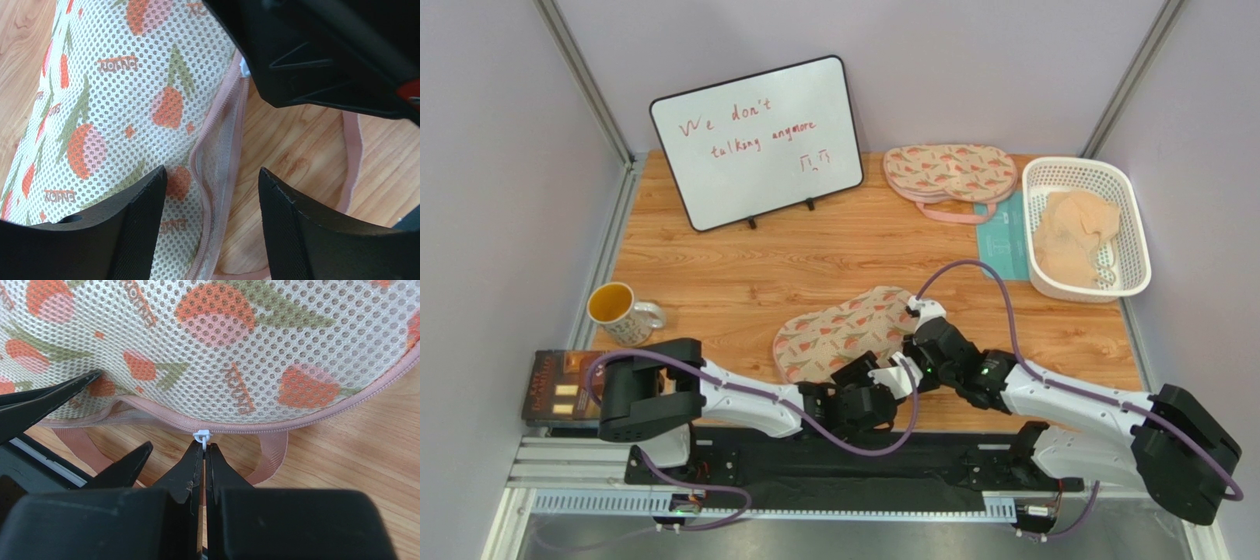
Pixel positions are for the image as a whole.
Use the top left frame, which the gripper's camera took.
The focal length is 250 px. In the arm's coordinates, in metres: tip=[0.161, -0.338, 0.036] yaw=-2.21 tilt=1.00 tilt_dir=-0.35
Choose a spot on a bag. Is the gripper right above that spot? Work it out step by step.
Bag: pixel (136, 87)
Where the gripper would land: (211, 174)
Gap right in the image: about -0.030 m
Gap up in the image: about 0.047 m
Image right, in the arm's axes = (cos(yaw), sin(yaw)) = (cos(-2.21), sin(-2.21)) = (-0.597, -0.803)
Image up, in the arm's axes = (-sin(yaw), cos(yaw)) = (0.803, -0.597)
Move = gap right * image right + gap up * image up = -0.030 * (-0.597, -0.803) + 0.047 * (0.803, -0.597) = (0.056, -0.004) m
Target = tip + move = (0.161, -0.338) + (0.056, -0.004) = (0.217, -0.342) m
Distance to move = sqrt(0.056^2 + (-0.004)^2) = 0.056 m
Lined up (within 0.02 m)? 0.056 >= 0.02, so no
